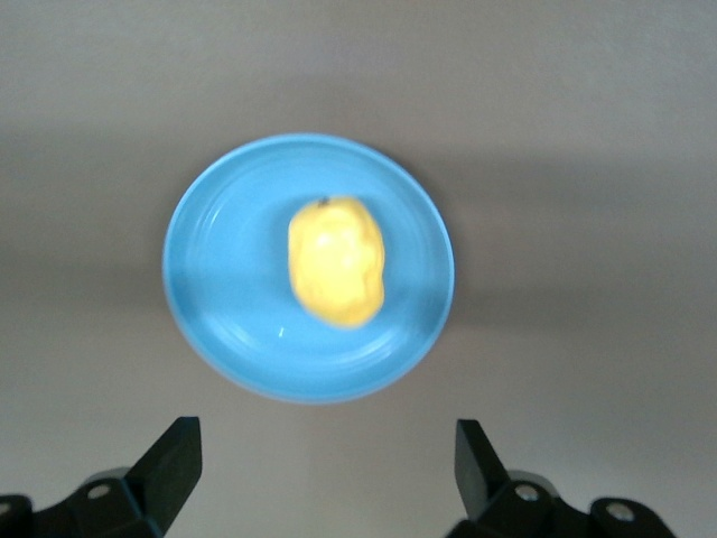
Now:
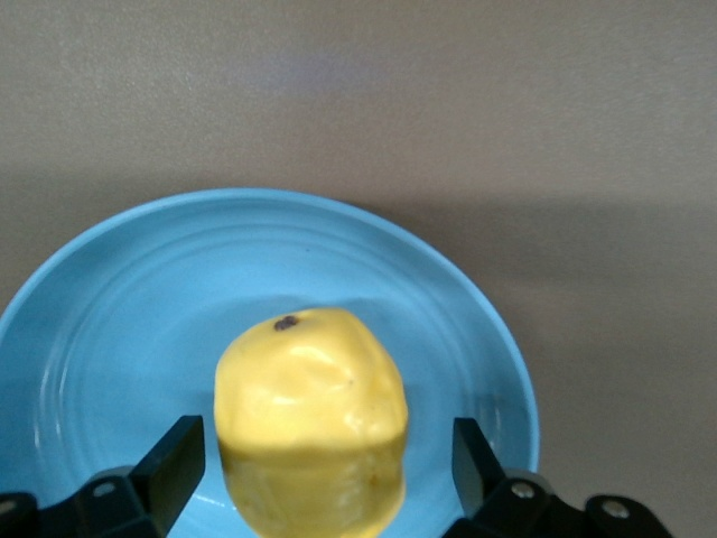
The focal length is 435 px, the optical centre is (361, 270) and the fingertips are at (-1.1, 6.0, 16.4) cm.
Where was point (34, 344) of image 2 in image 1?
[188, 218]
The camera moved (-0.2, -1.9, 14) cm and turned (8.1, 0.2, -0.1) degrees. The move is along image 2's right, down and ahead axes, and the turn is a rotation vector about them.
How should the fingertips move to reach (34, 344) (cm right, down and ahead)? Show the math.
Match in image 1: (188, 218)
Lens distortion: small
Without the rotation = (188, 218) rotated by (-8.1, -0.2, 0.1) degrees = (187, 279)
Disparity in x = 187 - 34 = 153 px
Pixels from centre = 187 - 361 = -174 px
Depth = (focal length · move right - pixels from centre · move ahead) / disparity = (435 · (-0.2) - (-174) · 14) / 153 = (-87 - (-2436)) / 153 = 2349 / 153 = 15.4 cm
Right of the camera = (x - centre x) · depth / focal length = (34 - 361) · 15.4 / 435 = -11.6 cm
Down from the camera = (y - centre y) · depth / focal length = (344 - 270) · 15.4 / 435 = 2.6 cm
Offset = (right, down, depth) - fingertips = (-11.6, 2.6, 15.4) - (-1.1, 6.0, 16.4) = (-10.5, -3.4, -1.0) cm
Is that point where the fingertips would close? no
